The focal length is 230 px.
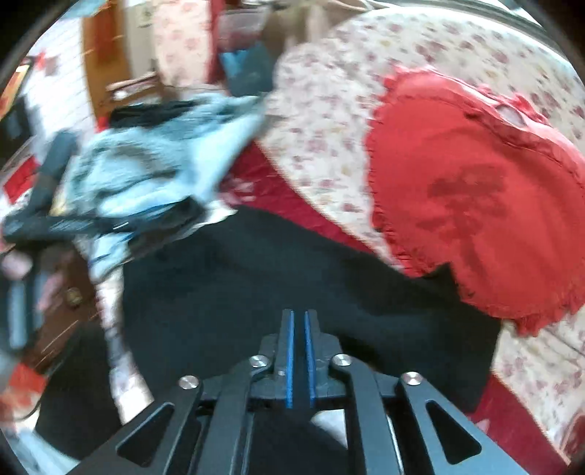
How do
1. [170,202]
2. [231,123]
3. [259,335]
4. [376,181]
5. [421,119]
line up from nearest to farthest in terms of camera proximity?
[259,335] < [421,119] < [376,181] < [170,202] < [231,123]

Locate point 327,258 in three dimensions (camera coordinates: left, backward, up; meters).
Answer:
(-0.037, -0.251, 0.001)

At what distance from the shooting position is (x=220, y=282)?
9.23 inches

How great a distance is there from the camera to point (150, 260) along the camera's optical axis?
10.22 inches

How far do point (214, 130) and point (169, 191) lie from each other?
0.569 ft

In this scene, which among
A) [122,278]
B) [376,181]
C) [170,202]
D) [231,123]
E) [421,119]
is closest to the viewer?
[421,119]

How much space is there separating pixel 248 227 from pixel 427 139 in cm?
27.1

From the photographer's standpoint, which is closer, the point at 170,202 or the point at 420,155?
the point at 420,155

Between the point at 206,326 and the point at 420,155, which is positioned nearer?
the point at 206,326

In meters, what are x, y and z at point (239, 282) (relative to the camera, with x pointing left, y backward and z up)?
(0.058, -0.233, -0.025)

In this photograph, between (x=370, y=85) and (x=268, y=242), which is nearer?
(x=268, y=242)

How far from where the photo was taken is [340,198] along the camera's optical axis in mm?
469

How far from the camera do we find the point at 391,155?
0.276m

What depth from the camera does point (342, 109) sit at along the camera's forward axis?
1.460ft

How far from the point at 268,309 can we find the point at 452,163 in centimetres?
27.2

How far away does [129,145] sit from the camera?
0.302 metres

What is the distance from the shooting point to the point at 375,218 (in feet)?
1.285

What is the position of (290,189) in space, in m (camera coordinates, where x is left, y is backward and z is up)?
(0.007, -0.420, 0.134)

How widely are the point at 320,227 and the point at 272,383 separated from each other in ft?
0.961

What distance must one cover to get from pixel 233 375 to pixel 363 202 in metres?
0.441

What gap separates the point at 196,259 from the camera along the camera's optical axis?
0.851 feet

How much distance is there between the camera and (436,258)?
27.0 centimetres

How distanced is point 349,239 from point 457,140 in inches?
8.17
